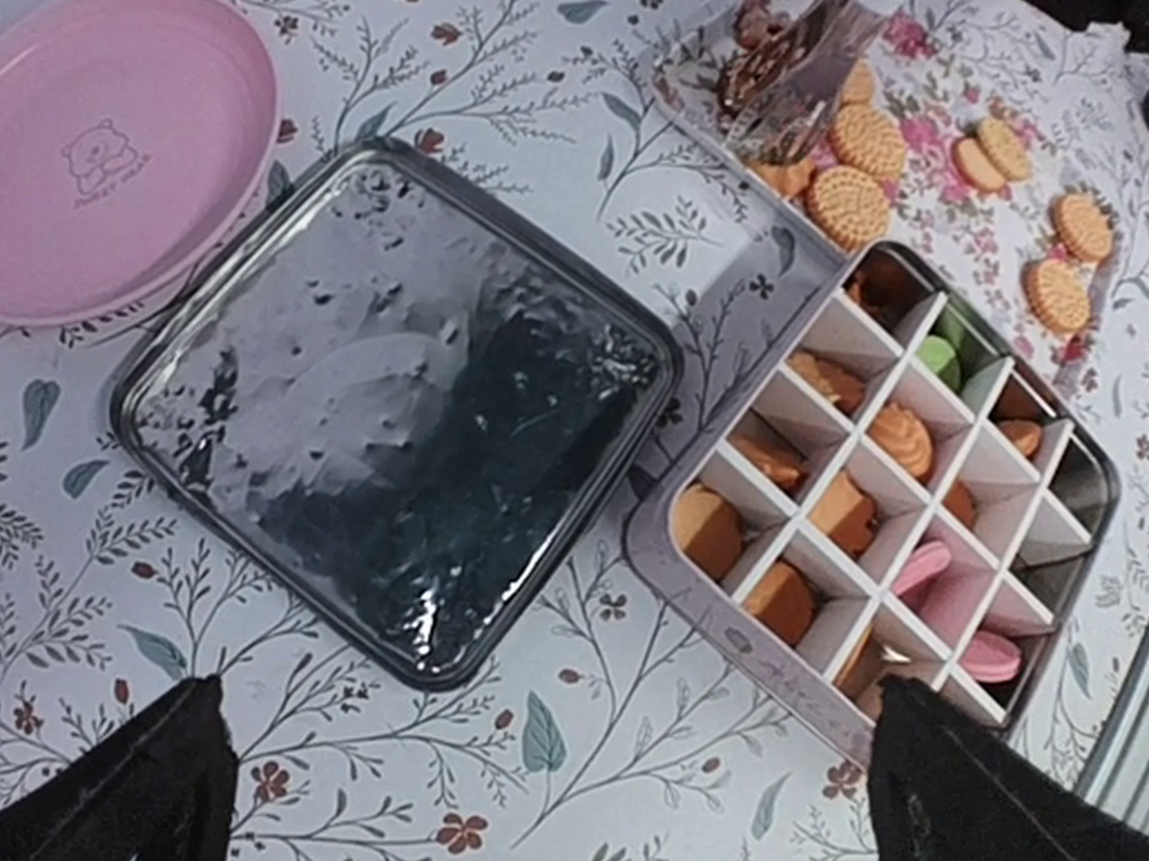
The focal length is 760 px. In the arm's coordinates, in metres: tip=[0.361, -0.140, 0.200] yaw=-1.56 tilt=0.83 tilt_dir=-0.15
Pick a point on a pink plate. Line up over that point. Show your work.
Pink plate: at (97, 146)
Where the gripper would land: (466, 668)
Error right in the picture: about -0.194 m
Error up in the picture: about 0.224 m
Picture right, in the arm's axes = (cos(yaw), sin(yaw)) = (cos(-1.56), sin(-1.56)) = (0.011, -1.000)
Picture up, in the arm's axes = (-sin(yaw), cos(yaw)) = (1.000, 0.011)
Move = error right * picture right + error up * picture up = -0.194 * (0.011, -1.000) + 0.224 * (1.000, 0.011) = (0.222, 0.196) m
Target = tip + move = (0.361, -0.140) + (0.222, 0.196) = (0.583, 0.056) m
Distance to move = sqrt(0.222^2 + 0.196^2) = 0.296 m
Lined up before the move (within 0.02 m)? 0.296 >= 0.02, so no
